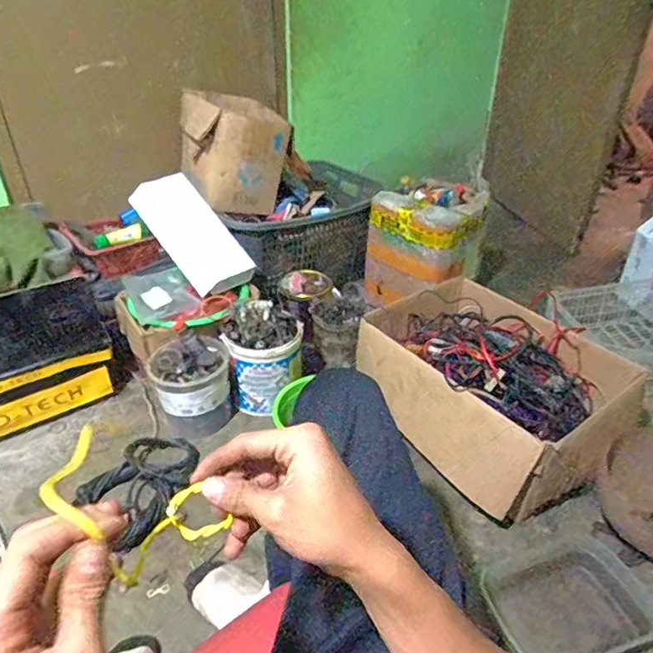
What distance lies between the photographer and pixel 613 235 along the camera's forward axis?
186.4cm

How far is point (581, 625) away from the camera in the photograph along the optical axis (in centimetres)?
76.7

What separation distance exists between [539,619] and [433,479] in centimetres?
29.1

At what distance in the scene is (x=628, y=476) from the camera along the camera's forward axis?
921 mm

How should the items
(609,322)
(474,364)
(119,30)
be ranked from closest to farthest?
(474,364) < (119,30) < (609,322)

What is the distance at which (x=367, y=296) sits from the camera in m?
1.538

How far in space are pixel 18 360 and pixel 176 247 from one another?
0.422 metres

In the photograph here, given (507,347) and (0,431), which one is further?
(0,431)

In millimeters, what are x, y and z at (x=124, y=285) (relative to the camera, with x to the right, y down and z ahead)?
(-493, -99, 1239)

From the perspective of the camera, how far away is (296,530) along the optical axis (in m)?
0.297

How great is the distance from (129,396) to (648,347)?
1.343 meters

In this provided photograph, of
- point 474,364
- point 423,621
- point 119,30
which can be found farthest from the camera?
point 119,30

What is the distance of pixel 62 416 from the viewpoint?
119.1cm

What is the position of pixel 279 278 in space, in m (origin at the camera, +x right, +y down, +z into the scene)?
(-0.131, -0.136, 1.421)

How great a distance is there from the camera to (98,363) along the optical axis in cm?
116.9

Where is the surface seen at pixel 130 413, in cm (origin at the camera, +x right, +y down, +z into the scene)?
(-46.1, 20.5, 118.9)

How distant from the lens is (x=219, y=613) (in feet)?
2.533

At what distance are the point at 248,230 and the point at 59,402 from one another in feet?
2.060

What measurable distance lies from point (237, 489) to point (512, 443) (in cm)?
65.9

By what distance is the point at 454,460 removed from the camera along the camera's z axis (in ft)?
3.068

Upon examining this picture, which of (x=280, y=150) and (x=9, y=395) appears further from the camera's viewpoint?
(x=280, y=150)

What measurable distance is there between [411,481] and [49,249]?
956mm

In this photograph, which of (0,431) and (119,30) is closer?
(0,431)
